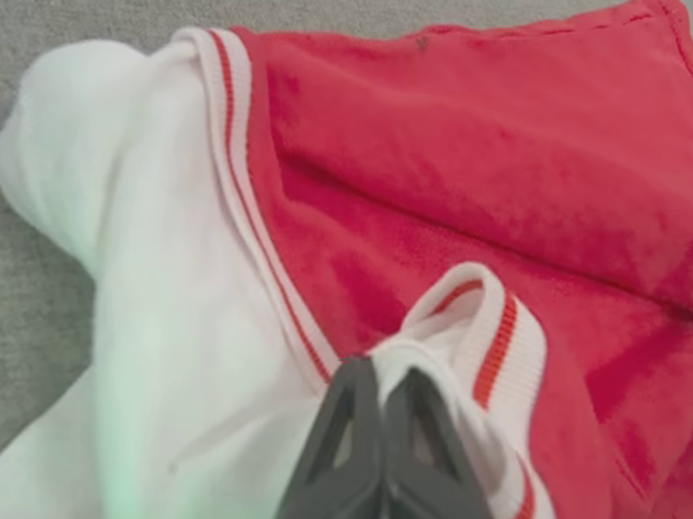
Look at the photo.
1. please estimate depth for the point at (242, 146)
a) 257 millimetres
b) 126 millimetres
b
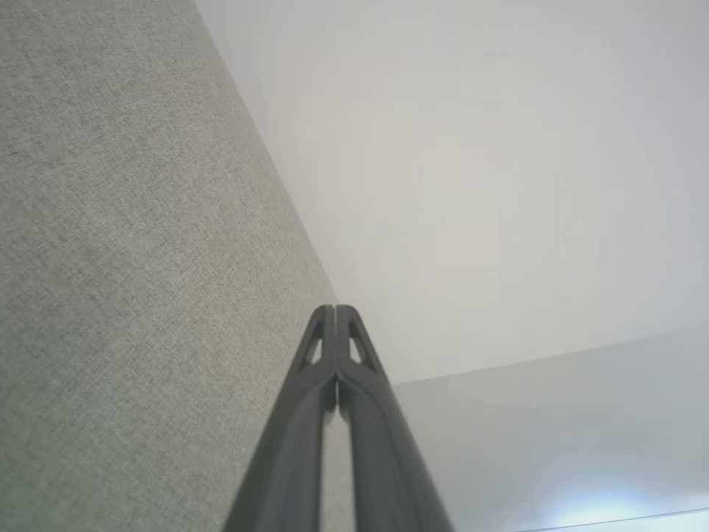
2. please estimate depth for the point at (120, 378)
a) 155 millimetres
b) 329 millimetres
a
